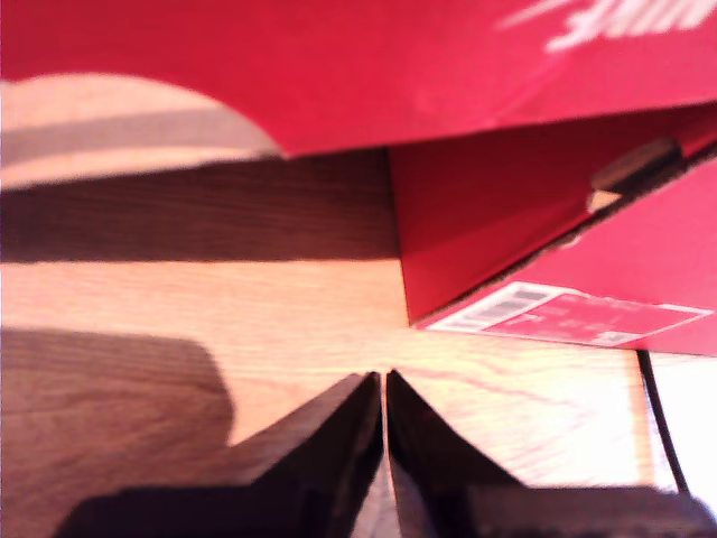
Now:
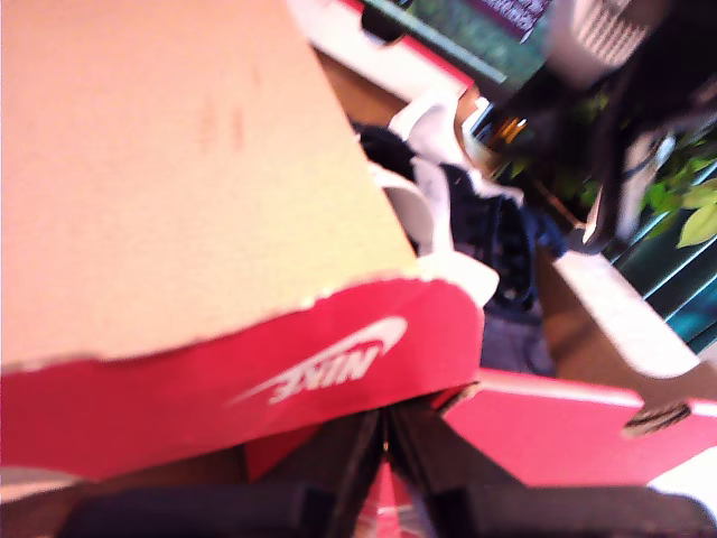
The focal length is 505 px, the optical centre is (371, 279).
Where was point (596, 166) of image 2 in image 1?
out of view
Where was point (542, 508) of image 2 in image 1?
on the gripper
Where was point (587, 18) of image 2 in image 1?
out of view
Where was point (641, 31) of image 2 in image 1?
out of view
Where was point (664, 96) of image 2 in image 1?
out of view
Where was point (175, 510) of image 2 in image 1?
on the gripper
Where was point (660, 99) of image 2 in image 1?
out of view
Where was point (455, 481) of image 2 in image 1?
on the gripper
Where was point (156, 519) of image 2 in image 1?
on the gripper
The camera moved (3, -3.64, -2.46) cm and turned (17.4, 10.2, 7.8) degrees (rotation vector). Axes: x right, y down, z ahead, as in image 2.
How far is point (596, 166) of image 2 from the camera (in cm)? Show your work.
Match in image 1: out of view, so can't triangulate
Estimated depth ≈ 25.6 cm
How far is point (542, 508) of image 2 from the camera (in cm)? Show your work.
Match in image 1: it moves with the camera, so can't triangulate
Estimated depth ≈ 5.4 cm
